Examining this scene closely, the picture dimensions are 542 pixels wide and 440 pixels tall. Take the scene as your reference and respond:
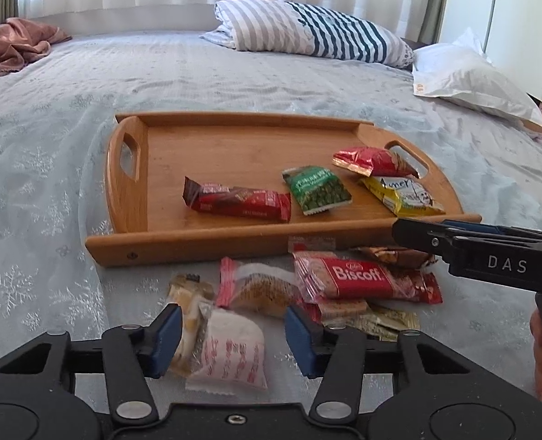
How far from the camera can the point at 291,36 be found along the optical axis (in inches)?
44.64

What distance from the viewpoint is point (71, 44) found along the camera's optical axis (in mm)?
1084

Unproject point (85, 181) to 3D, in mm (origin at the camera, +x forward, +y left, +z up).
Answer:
(274, 166, 36)

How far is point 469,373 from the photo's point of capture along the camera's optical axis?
68mm

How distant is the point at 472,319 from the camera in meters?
0.23

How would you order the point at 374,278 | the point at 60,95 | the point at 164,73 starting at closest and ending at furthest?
1. the point at 374,278
2. the point at 60,95
3. the point at 164,73

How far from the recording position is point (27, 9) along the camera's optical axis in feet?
3.55

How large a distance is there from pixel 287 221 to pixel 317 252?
0.152 feet

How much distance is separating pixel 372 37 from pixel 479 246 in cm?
147.1

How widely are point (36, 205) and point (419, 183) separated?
0.40 m

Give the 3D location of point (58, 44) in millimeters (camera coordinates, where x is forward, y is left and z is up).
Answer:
(1087, 869, 756)

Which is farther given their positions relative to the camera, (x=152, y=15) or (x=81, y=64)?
(x=152, y=15)

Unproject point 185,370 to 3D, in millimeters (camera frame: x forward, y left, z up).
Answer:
(158, 42, -77)

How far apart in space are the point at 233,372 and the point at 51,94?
24.94 inches

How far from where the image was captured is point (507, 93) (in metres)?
0.89

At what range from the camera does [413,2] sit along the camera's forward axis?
60.94 inches

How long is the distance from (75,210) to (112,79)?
0.50 meters

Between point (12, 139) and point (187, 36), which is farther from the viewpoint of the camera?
point (187, 36)

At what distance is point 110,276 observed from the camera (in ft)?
0.70

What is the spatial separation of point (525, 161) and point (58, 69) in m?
1.21

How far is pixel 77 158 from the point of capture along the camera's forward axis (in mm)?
310

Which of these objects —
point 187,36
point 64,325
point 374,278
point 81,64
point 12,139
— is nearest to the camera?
point 64,325

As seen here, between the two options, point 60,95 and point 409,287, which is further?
point 60,95
